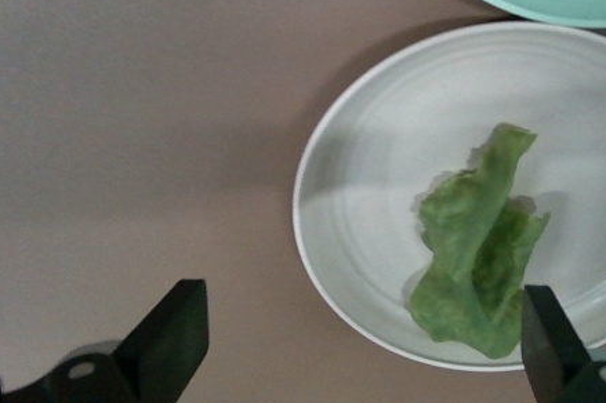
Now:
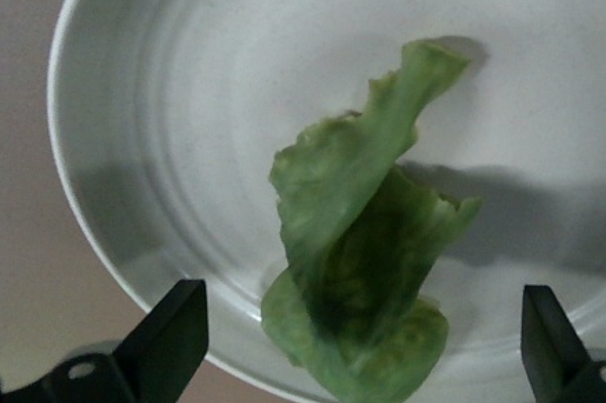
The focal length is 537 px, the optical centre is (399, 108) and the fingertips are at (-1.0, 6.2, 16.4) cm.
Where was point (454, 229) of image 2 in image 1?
[540, 230]
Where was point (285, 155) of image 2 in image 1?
[429, 202]
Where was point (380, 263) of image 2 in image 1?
[495, 258]
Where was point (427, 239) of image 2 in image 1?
[526, 238]
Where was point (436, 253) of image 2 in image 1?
[532, 245]
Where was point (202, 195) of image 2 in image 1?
[364, 235]
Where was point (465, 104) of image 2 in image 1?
[533, 158]
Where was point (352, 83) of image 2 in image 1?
[465, 154]
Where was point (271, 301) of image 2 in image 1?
[419, 298]
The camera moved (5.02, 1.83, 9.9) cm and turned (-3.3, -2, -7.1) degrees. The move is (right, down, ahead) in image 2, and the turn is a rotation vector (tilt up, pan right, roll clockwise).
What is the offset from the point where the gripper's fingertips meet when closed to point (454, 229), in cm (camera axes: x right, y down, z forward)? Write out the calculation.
In image 1: (540, 230)
Lens distortion: small
Without the rotation = (540, 230) rotated by (3.3, 2, 7.1) degrees = (544, 216)
Parallax in x = 544 − 454 = 90 px
Pixels from centre = 544 − 399 = 145 px
Depth = (focal length × move right − pixels from centre × move ahead) / parallax = (537 × 5.02 − 145 × 9.9) / 90 = (2695.74 − 1435.5) / 90 = 1260.24 / 90 = 14.0 cm
Right of the camera = (x − centre x) × depth / focal length = (454 − 399) × 14.0 / 537 = 1.4 cm
Down from the camera = (y − centre y) × depth / focal length = (229 − 108) × 14.0 / 537 = 3.2 cm
Offset = (right, down, depth) − fingertips = (1.4, 3.2, 14.0) − (-1.0, 6.2, 16.4) = (2.4, -3.0, -2.4) cm
If I closed now, would that point be between the fingertips? no
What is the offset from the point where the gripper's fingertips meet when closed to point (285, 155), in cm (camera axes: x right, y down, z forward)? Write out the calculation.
In image 1: (429, 202)
Lens distortion: small
Without the rotation = (429, 202) rotated by (3.3, 2, 7.1) degrees = (438, 175)
Parallax in x = 438 − 285 = 153 px
Pixels from centre = 438 − 399 = 39 px
Depth = (focal length × move right − pixels from centre × move ahead) / parallax = (537 × 5.02 − 39 × 9.9) / 153 = (2695.74 − 386.1) / 153 = 2309.64 / 153 = 15.1 cm
Right of the camera = (x − centre x) × depth / focal length = (285 − 399) × 15.1 / 537 = -3.2 cm
Down from the camera = (y − centre y) × depth / focal length = (155 − 108) × 15.1 / 537 = 1.3 cm
Offset = (right, down, depth) − fingertips = (-3.2, 1.3, 15.1) − (-1.0, 6.2, 16.4) = (-2.2, -4.9, -1.3) cm
If I closed now, would that point be between the fingertips? no
